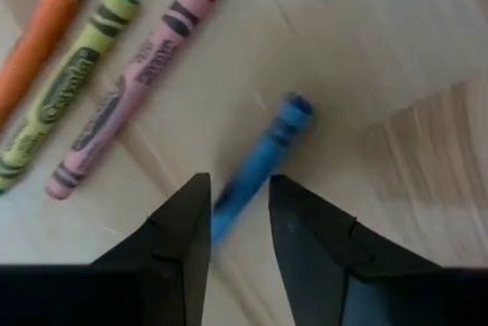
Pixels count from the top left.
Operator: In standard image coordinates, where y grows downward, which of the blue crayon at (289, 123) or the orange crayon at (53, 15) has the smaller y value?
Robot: the orange crayon
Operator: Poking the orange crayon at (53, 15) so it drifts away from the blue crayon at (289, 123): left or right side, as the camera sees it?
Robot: right
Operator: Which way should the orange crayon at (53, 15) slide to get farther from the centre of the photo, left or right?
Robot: left
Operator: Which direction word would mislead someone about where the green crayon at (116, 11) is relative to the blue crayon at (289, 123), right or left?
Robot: right
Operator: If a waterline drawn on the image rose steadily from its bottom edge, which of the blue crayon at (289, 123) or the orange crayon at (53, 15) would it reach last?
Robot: the orange crayon
